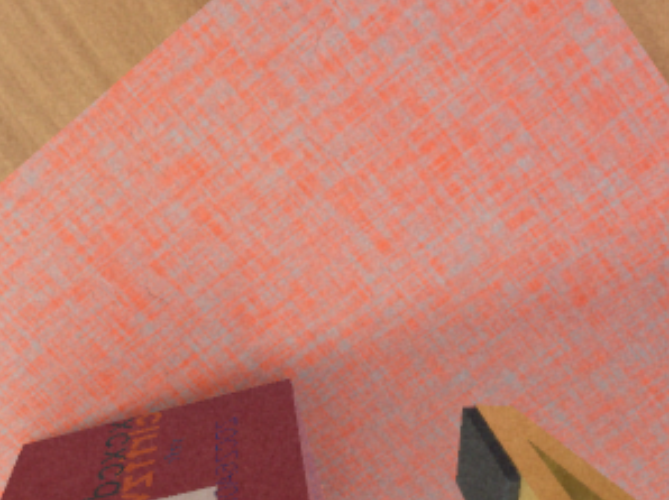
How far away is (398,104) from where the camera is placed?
0.643ft

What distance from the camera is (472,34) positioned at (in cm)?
19.3

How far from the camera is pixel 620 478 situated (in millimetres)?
235

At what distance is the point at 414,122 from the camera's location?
19.8 cm

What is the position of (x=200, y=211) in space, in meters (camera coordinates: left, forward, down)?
(0.031, 0.199, -0.009)

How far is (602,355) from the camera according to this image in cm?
22.3

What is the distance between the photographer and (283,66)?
0.624 ft

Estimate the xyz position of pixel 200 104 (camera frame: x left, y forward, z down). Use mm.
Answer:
(30, 190, -33)

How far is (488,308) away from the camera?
0.21 meters

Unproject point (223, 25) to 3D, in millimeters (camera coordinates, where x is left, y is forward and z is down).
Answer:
(24, 186, -49)

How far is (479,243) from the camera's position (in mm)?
209

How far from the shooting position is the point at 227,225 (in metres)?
0.20
